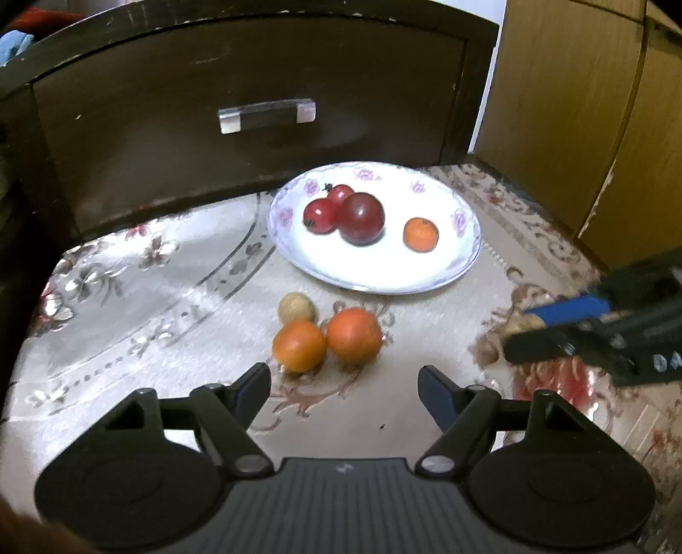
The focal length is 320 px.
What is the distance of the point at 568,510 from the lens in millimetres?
37

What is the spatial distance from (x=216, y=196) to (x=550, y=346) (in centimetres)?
31.7

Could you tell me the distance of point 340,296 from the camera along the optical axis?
24.2cm

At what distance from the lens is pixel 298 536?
1.59 inches

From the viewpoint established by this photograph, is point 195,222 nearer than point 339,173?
Yes

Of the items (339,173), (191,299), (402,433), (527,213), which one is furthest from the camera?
(527,213)

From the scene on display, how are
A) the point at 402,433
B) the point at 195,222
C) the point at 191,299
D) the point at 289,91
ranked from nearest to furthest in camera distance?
the point at 402,433 → the point at 191,299 → the point at 289,91 → the point at 195,222

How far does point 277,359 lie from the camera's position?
185mm

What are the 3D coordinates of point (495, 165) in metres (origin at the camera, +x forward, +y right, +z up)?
(0.821, 0.458, 0.390)

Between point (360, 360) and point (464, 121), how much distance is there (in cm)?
34.0

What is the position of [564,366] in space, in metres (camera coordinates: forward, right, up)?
(0.204, 0.175, -0.056)

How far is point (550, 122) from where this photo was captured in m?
0.59

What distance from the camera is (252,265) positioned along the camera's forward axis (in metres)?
0.26

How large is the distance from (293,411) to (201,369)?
6.8 centimetres

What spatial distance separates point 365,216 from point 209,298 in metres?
0.14

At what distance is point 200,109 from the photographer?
231mm

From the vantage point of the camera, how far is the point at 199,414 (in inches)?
3.12

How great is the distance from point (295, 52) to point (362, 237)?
0.611 ft

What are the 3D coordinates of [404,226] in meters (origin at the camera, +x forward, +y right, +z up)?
(0.264, 0.052, 0.059)

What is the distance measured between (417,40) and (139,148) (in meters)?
0.30

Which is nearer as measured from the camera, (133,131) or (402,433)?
(402,433)

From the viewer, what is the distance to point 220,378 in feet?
0.62
